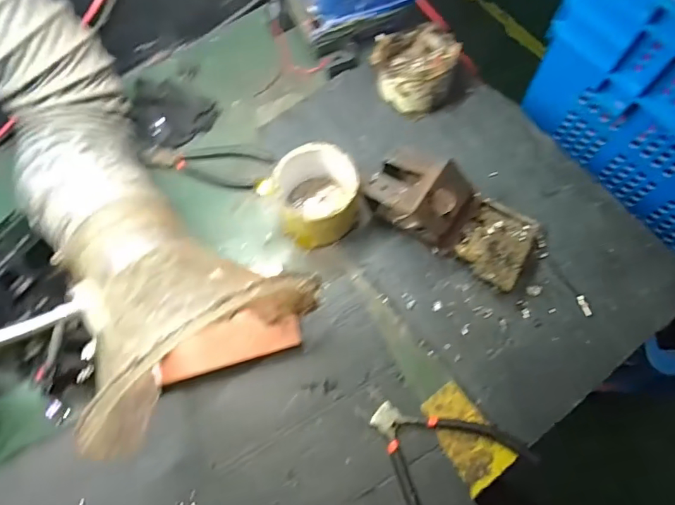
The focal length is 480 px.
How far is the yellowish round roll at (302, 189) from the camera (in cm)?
49.8
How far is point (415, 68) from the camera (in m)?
0.523
